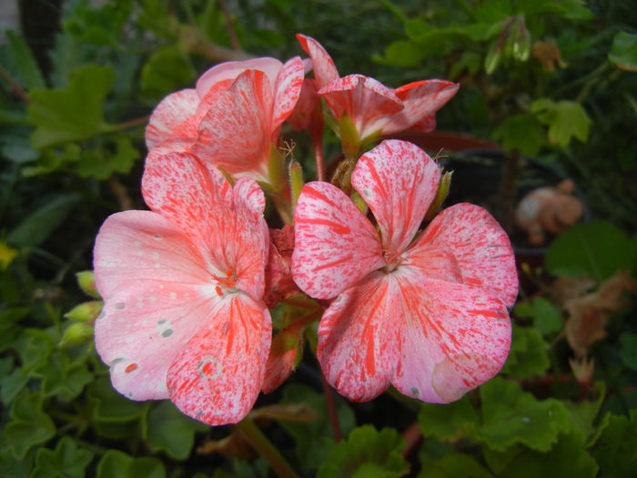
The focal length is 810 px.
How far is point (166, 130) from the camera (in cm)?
19.7
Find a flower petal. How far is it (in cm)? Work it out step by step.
Pixel: (146, 299)
Edges: (145, 399), (148, 211)
Size in the image = sqrt((148 - 145)^2 + (399 - 211)^2) = 188 px
True size: about 4.0 cm
Depth = focal length * true size / size in the image = 810 * 4.0 / 188 = 17.2 cm
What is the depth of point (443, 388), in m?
0.161
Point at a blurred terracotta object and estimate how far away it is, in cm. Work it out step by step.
Pixel: (549, 211)
Edges: (520, 227), (574, 197)
Size in the image = sqrt((574 - 520)^2 + (227 - 197)^2) = 62 px
True size: about 2.8 cm
Depth = focal length * true size / size in the image = 810 * 2.8 / 62 = 36.6 cm
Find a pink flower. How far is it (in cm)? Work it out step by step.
Pixel: (186, 291)
Edges: (182, 153), (191, 415)
Size in the image = sqrt((191 - 182)^2 + (415 - 153)^2) = 262 px
True size: about 5.5 cm
Depth = focal length * true size / size in the image = 810 * 5.5 / 262 = 17.0 cm
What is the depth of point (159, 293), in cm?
17.3
